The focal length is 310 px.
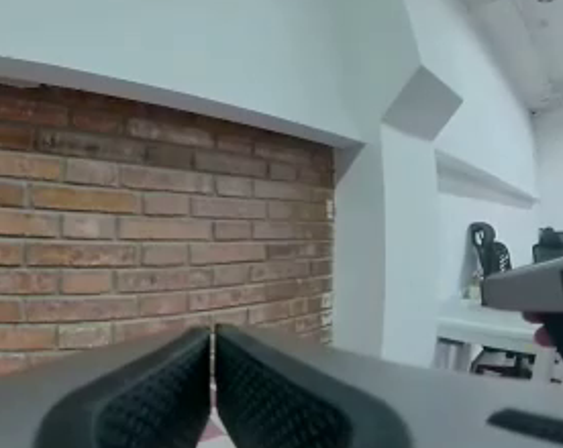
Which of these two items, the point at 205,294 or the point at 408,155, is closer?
the point at 205,294

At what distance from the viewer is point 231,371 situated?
0.103 metres

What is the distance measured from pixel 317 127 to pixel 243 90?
0.252 meters

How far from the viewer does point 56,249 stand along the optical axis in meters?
0.516

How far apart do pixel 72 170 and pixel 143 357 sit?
1.988 ft

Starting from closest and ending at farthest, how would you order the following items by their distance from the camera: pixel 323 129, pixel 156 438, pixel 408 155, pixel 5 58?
pixel 156 438 → pixel 5 58 → pixel 323 129 → pixel 408 155

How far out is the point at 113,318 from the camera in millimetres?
601

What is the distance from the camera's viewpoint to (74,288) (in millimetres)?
543

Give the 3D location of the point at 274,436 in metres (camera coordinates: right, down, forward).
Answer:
(0.000, 0.061, 0.083)

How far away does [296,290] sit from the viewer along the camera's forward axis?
972 mm

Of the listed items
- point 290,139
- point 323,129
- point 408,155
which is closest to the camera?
point 323,129

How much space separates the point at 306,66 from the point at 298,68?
3.9 cm

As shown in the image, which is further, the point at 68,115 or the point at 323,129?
the point at 323,129

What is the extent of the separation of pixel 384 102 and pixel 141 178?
2.474 ft

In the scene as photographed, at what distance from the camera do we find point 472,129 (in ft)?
5.938

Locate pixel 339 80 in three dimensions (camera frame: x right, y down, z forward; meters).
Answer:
(0.195, -0.440, 0.915)

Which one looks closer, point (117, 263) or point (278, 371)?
point (278, 371)

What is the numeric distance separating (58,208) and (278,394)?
0.623 metres

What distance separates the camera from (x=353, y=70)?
973 mm

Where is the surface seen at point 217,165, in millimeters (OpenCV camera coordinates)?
(-163, -149, 773)

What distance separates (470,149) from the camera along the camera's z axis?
172.2cm

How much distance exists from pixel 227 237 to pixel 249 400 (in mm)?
715

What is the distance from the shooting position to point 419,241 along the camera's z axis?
43.09 inches
